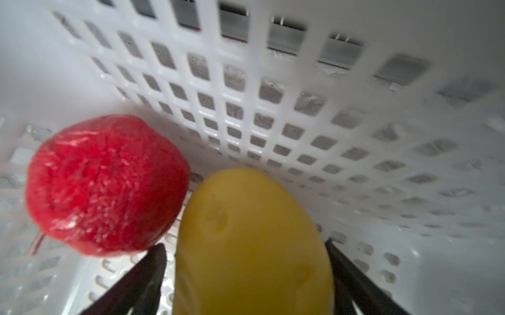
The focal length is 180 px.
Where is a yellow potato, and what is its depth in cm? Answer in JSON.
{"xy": [253, 261], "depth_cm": 5.9}
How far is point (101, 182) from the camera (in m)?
0.063
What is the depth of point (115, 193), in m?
0.064
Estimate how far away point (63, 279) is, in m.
0.104
